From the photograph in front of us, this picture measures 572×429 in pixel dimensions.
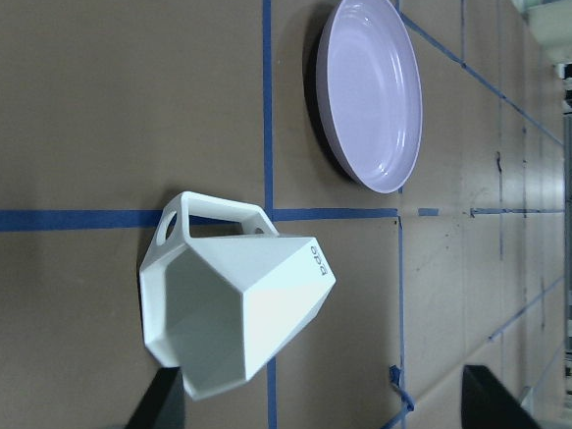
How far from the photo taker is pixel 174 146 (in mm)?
268

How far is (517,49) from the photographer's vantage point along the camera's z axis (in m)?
1.045

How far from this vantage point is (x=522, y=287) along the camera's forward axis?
1023 mm

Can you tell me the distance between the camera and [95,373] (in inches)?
8.85

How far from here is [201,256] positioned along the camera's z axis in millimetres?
218

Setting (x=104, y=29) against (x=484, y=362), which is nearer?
(x=104, y=29)

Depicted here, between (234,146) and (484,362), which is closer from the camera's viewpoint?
(234,146)

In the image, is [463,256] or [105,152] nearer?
[105,152]

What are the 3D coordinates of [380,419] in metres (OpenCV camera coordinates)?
(0.103, 0.224, 0.499)

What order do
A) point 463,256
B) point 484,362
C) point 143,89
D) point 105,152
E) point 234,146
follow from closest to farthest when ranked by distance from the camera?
point 105,152 < point 143,89 < point 234,146 < point 463,256 < point 484,362

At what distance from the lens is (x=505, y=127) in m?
0.952

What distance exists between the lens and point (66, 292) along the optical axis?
0.699 ft

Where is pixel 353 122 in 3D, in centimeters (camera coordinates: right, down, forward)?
(6.8, -9.2, 45.2)

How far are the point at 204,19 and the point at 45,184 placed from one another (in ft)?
0.500

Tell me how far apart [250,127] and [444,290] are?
48.2 centimetres

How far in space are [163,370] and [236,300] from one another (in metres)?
0.072

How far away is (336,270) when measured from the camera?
423mm

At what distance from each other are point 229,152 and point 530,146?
1.034 meters

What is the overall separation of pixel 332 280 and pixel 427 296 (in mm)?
383

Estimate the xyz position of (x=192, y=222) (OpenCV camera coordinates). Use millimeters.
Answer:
(-57, 5, 277)

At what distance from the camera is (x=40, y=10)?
20.6 cm

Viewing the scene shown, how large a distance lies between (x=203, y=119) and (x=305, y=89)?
0.129 meters

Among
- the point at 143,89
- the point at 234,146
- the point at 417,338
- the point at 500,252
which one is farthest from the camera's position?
the point at 500,252
